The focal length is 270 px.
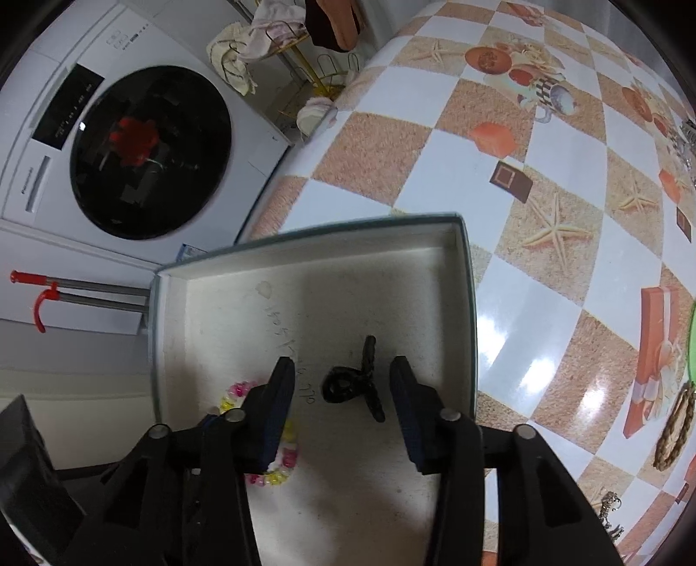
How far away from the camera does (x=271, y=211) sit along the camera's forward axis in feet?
0.599

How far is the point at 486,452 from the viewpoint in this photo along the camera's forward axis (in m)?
0.065

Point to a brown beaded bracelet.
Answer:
(677, 429)

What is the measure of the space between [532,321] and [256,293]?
16.5cm

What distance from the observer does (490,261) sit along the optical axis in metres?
0.125

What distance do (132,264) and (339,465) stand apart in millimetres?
802

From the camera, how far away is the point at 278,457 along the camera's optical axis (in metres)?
0.144

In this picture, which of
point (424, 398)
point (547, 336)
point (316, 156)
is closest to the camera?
point (424, 398)

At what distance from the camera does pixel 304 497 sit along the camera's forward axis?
0.452 feet

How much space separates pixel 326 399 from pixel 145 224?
0.745m

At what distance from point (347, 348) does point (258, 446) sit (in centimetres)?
8.0

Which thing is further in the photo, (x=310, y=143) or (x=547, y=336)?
(x=310, y=143)

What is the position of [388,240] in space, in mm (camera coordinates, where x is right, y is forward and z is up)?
(23, 126, 28)

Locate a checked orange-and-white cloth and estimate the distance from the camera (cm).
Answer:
[544, 270], 11.2 cm

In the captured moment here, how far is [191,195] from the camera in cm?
66.3

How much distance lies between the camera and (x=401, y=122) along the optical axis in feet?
0.499

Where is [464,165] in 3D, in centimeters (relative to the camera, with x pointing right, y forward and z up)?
(7.4, 13.4, 7.9)

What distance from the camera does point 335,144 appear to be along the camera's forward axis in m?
0.168

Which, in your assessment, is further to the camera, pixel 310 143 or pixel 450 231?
pixel 310 143
